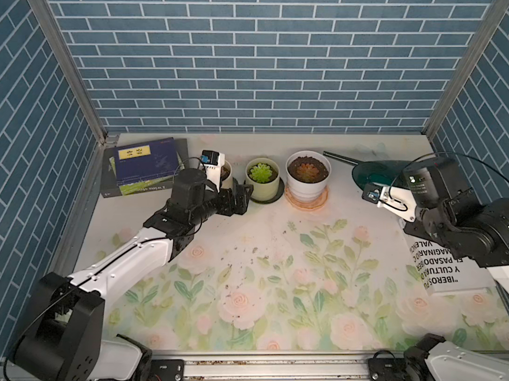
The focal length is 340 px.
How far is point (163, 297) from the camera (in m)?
0.870
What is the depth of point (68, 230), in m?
1.045
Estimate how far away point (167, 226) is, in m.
0.632
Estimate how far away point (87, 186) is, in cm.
114.0
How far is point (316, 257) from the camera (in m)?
0.940
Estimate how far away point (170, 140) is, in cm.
108.8
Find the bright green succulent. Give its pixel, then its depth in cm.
(261, 172), 100.7 cm
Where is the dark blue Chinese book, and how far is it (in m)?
(137, 162), 1.050 m
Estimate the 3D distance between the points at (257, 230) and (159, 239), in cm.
45.3
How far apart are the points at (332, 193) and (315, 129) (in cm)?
29.8
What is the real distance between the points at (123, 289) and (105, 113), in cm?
85.0
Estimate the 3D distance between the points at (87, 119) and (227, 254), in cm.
68.2
